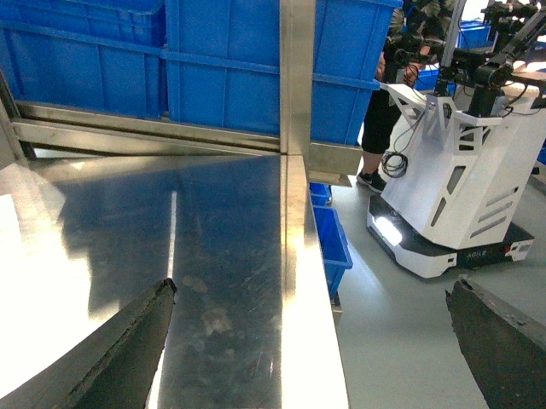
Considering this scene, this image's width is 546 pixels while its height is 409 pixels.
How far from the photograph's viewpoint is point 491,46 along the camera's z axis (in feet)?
4.38

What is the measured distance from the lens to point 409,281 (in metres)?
1.58

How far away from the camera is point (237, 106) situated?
78.6cm

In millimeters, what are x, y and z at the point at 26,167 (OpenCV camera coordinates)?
(-516, -92, 702)

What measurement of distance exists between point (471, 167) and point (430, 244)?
377 mm

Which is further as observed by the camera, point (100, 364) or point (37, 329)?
point (37, 329)

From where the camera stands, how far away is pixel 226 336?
1.113ft

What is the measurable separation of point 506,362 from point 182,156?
0.75 metres

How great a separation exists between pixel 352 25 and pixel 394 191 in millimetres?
1163

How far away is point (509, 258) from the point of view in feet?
5.34

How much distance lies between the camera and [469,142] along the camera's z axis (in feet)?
4.44

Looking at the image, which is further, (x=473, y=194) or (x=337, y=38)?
(x=473, y=194)

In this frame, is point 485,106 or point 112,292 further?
point 485,106

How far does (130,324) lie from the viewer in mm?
81

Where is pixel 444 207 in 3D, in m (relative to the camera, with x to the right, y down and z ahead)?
(0.727, -0.020, 1.496)

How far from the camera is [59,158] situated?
74.8 centimetres

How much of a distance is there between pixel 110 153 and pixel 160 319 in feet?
2.53

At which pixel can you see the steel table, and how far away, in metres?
(213, 256), 0.450 metres
